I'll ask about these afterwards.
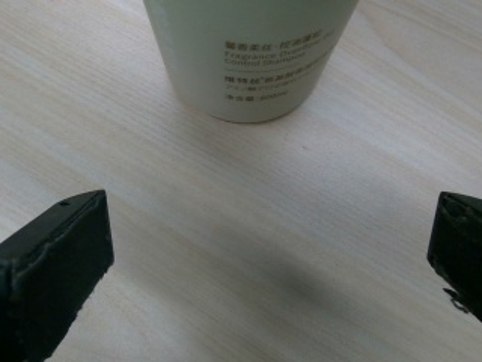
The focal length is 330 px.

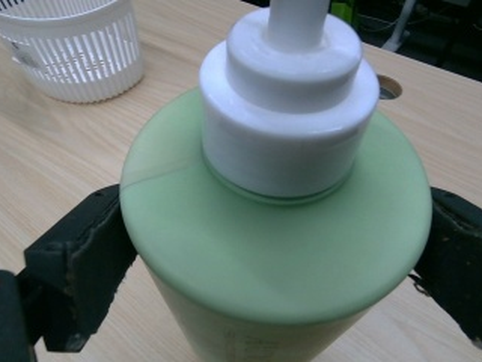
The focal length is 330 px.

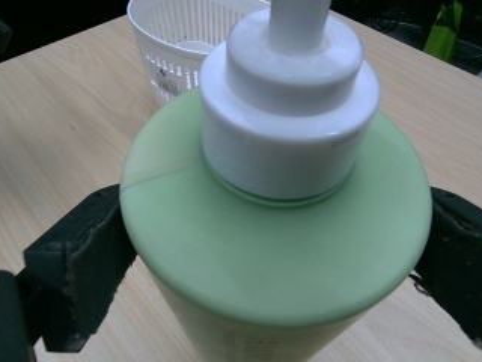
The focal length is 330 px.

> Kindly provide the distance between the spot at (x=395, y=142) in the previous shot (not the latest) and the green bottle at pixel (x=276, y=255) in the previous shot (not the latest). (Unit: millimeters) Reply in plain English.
The direct distance between the spot at (x=395, y=142) in the previous shot (not the latest) and the green bottle at pixel (x=276, y=255) in the previous shot (not the latest) works out to 46 millimeters.
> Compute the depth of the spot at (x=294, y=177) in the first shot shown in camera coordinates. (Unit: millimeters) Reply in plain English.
From where the picture was taken, the spot at (x=294, y=177) in the first shot shown is about 152 millimeters away.
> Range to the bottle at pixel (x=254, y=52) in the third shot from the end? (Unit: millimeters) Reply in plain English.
The bottle at pixel (x=254, y=52) in the third shot from the end lies at roughly 101 millimeters from the camera.
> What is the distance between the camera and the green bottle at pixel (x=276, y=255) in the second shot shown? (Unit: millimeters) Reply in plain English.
Measured from the camera, the green bottle at pixel (x=276, y=255) in the second shot shown is 64 millimeters away.
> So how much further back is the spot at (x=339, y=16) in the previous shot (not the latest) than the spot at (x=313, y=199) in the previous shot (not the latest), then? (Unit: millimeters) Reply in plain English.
Taking the spot at (x=313, y=199) in the previous shot (not the latest) as the reference, the spot at (x=339, y=16) in the previous shot (not the latest) is farther away by 1187 millimeters.
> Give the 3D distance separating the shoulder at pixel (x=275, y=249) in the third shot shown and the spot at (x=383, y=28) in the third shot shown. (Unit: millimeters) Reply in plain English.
The estimated distance from the spot at (x=383, y=28) in the third shot shown to the shoulder at pixel (x=275, y=249) in the third shot shown is 1962 millimeters.
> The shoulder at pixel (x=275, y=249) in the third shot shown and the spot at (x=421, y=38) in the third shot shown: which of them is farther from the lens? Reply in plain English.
Between the shoulder at pixel (x=275, y=249) in the third shot shown and the spot at (x=421, y=38) in the third shot shown, the greater distance from the camera belongs to the spot at (x=421, y=38) in the third shot shown.
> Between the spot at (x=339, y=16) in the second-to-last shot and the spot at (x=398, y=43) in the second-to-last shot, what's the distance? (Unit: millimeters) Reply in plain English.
The spot at (x=339, y=16) in the second-to-last shot and the spot at (x=398, y=43) in the second-to-last shot are 453 millimeters apart.
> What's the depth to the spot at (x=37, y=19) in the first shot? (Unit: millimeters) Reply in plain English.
From where the picture was taken, the spot at (x=37, y=19) in the first shot is about 163 millimeters away.
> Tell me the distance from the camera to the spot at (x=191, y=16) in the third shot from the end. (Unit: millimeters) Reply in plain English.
The scene depth at the spot at (x=191, y=16) in the third shot from the end is 92 millimeters.
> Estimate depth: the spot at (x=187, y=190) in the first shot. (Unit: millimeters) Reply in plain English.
The distance between the lens and the spot at (x=187, y=190) in the first shot is 148 millimeters.
